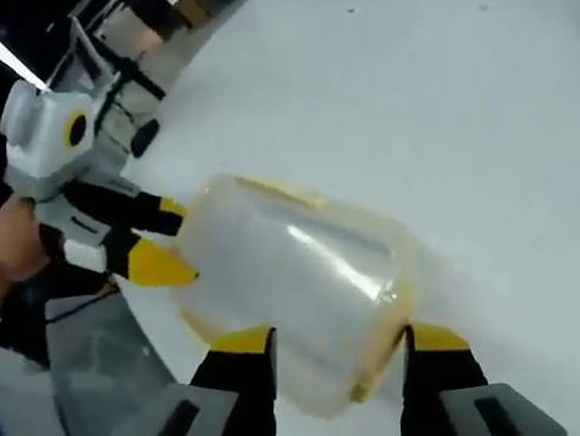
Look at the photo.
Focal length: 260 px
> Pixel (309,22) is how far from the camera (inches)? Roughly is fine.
The camera is 15in from pixel (309,22).
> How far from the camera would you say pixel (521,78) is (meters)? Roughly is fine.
Its depth is about 0.16m.
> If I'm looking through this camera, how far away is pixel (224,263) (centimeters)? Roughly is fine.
Approximately 26cm.
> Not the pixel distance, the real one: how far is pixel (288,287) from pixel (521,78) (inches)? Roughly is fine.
Best guess: 12in.
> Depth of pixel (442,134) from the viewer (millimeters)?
Roughly 191mm.
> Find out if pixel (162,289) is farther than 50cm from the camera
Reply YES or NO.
NO
